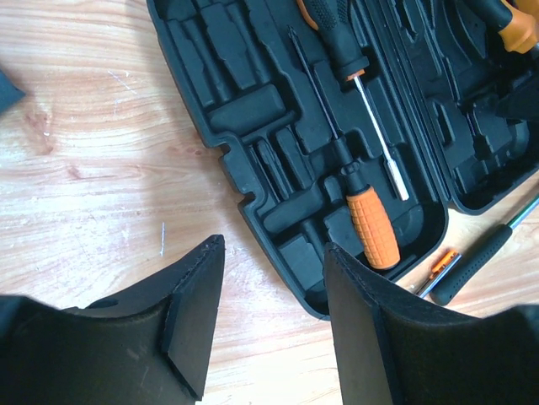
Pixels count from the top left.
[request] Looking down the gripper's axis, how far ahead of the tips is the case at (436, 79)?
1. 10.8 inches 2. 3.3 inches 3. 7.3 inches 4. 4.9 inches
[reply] 3
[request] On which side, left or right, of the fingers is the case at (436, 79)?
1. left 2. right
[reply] 2
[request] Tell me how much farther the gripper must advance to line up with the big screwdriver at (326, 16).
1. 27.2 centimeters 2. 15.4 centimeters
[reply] 2
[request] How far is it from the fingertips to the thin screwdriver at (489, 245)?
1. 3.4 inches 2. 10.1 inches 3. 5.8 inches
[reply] 2
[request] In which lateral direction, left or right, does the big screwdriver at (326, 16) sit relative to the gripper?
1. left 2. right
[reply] 2
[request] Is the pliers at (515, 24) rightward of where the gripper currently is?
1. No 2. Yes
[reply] 2
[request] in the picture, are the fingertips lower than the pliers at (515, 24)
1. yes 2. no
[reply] 1
